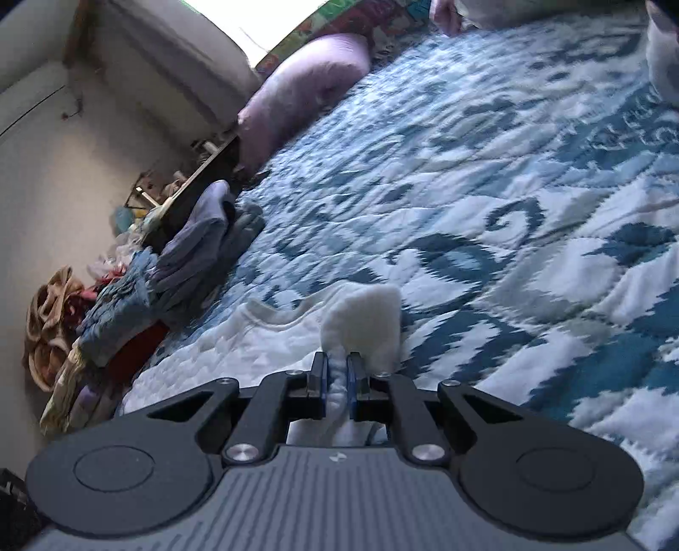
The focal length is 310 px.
The estimated distance from point (443,139) to the blue-and-white patterned bedspread at (488,191) is 118 millimetres.
The estimated distance from point (576,240) to point (519,349) is 62 millimetres.
The estimated distance from point (196,191) to point (576,270) is 1735 millimetres.
The estimated distance from point (135,62) to point (529,213) is 2411 millimetres.
Between point (519,349) and point (196,191), the one lying at greater depth is point (196,191).
Subtracting the depth of point (576,270) from that of the blue-and-white patterned bedspread at (488,191) gives 75 millimetres.
Point (576,240) is at a depth of 118 millimetres.
From the look of it, point (135,62) is 1399 millimetres from the camera.
